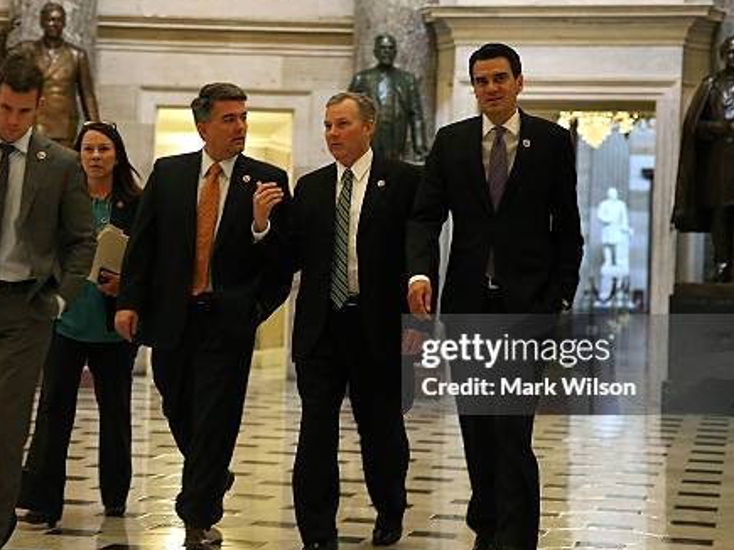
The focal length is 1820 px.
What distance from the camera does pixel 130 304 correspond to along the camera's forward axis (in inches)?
244

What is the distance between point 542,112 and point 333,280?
9.71 m

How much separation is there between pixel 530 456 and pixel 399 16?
31.8 ft

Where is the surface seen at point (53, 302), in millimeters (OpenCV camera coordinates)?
(-951, 85, 5478)

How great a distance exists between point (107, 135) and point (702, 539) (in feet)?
8.84

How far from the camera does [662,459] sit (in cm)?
988

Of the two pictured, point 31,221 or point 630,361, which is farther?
point 630,361

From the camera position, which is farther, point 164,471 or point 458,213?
point 164,471

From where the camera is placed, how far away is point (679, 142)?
14.7 meters

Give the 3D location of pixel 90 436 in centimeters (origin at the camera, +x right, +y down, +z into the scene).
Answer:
(-154, 90, 1006)

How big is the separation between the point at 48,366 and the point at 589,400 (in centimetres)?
681

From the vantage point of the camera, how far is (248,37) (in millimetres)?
15825

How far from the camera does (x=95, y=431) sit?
34.1 ft

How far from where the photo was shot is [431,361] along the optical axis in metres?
6.26

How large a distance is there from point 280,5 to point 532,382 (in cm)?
1059

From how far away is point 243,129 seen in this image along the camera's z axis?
6.25 meters

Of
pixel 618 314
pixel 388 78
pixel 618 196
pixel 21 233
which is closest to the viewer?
pixel 21 233

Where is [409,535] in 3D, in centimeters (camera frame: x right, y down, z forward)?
(15, 96, 669)

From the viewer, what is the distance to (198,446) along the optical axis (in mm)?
6093

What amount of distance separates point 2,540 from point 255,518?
1.79 m

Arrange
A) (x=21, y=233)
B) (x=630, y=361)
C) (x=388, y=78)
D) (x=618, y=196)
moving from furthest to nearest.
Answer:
(x=618, y=196) → (x=630, y=361) → (x=388, y=78) → (x=21, y=233)

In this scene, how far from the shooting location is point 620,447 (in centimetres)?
1045

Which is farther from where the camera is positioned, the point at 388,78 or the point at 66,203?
the point at 388,78
